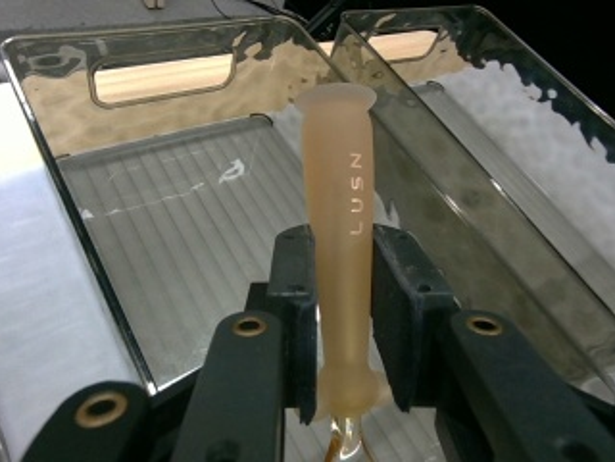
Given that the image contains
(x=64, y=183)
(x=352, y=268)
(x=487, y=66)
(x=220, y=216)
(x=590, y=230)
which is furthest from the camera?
(x=487, y=66)

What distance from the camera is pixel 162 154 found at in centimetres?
26.2

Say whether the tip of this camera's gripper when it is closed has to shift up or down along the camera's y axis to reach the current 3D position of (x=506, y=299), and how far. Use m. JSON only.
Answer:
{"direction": "down", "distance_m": 0.024}

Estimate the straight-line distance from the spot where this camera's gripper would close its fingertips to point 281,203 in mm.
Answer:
158

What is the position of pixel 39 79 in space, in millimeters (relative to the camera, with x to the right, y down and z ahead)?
(-128, -72, 196)

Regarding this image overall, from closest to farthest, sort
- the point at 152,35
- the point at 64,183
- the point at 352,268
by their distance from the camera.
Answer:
the point at 352,268
the point at 64,183
the point at 152,35

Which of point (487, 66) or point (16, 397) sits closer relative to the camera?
point (16, 397)

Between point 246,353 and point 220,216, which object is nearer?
point 246,353

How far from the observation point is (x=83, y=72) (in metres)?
0.208

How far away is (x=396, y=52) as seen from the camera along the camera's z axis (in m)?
0.334

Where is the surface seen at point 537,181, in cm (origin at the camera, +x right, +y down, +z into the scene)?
(19.3, -4.1, 34.9)

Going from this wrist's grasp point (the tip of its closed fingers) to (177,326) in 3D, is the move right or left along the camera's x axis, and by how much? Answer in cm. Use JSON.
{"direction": "left", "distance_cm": 7.4}

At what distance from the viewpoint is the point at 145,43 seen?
216 mm

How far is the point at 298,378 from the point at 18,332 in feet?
0.554

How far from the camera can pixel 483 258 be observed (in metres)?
0.191

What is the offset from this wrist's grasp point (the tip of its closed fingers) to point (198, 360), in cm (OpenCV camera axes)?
(-6.2, 5.6, 8.6)

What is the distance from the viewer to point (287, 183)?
277 millimetres

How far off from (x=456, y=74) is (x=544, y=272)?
245 mm

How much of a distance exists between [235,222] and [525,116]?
0.849 feet

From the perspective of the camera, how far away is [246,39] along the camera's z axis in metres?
0.249

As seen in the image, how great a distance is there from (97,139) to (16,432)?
0.157m

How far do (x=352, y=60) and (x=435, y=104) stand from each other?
0.142 m

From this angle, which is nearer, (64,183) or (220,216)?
(64,183)

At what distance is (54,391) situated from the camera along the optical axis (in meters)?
0.176

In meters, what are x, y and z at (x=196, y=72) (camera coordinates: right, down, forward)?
(-0.067, -0.096, 0.250)

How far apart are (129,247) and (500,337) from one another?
0.199 meters

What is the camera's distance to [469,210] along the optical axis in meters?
0.226
